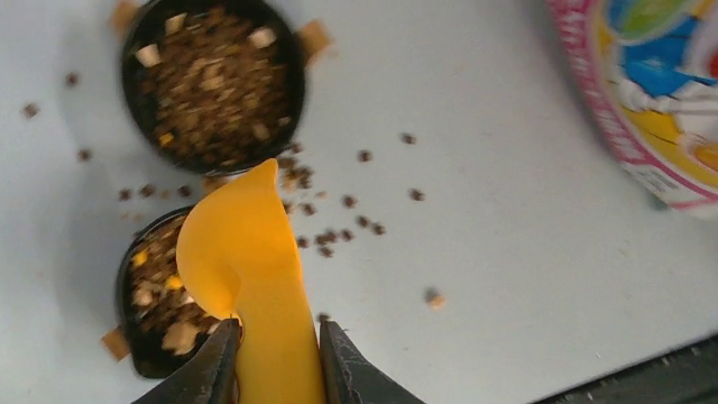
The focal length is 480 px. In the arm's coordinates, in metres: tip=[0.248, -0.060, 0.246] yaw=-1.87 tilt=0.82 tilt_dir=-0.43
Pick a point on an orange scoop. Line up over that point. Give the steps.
Orange scoop: pixel (245, 241)
Going straight down, the gripper lands at: (283, 327)
Gap right in the image ≈ -0.011 m
Gap up in the image ≈ 0.026 m
Image right, in the arm's axes = (cos(yaw), sin(yaw)) = (cos(-1.87), sin(-1.87)) = (-0.295, -0.956)
Image up, in the arm's axes = (-sin(yaw), cos(yaw)) = (0.956, -0.295)
Move = gap right * image right + gap up * image up = -0.011 * (-0.295, -0.956) + 0.026 * (0.956, -0.295) = (0.028, 0.003) m
Goal = tip + move = (0.248, -0.060) + (0.028, 0.003) = (0.276, -0.057) m
Length of the move = sqrt(0.028^2 + 0.003^2) = 0.028 m
Lined up to begin with (within 0.02 m)? 0.028 >= 0.02, so no
